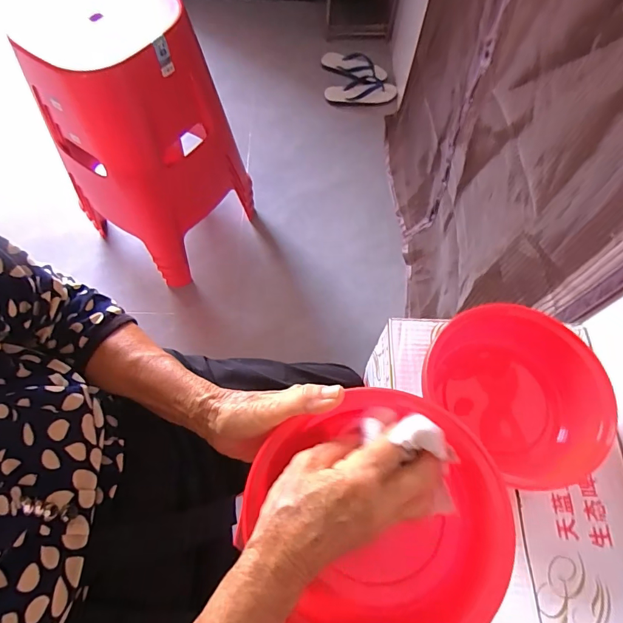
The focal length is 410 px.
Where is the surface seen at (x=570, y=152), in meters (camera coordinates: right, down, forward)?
(0.319, -0.196, 0.529)

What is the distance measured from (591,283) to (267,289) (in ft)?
2.717

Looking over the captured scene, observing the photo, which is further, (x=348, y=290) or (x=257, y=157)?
(x=257, y=157)

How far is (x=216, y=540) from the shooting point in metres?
0.401

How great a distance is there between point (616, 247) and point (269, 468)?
41.9cm

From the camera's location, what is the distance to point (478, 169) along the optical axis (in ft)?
2.685

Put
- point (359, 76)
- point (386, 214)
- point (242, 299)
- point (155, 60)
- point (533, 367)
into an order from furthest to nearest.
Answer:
1. point (359, 76)
2. point (386, 214)
3. point (242, 299)
4. point (155, 60)
5. point (533, 367)

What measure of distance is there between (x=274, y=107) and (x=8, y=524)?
5.015 ft

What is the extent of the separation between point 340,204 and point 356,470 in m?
1.153

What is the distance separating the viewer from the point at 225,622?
0.223m

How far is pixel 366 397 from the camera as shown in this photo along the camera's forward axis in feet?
1.011

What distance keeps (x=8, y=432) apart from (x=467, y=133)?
90.2cm

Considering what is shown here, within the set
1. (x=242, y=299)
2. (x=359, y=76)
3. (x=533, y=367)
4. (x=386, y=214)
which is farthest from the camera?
(x=359, y=76)

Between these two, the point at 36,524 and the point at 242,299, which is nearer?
the point at 36,524

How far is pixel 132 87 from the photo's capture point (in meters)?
0.712

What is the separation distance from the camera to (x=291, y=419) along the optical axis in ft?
0.992

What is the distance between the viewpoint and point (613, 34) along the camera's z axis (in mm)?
453

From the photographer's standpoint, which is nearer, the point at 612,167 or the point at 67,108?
the point at 612,167

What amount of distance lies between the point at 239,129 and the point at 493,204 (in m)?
1.017

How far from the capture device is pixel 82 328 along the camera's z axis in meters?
0.340

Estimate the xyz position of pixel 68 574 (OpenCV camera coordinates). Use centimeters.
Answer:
(-16.3, 17.6, 26.8)

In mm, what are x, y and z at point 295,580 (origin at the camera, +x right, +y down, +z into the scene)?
(-10, 158, 241)

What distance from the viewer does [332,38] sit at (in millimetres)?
1722
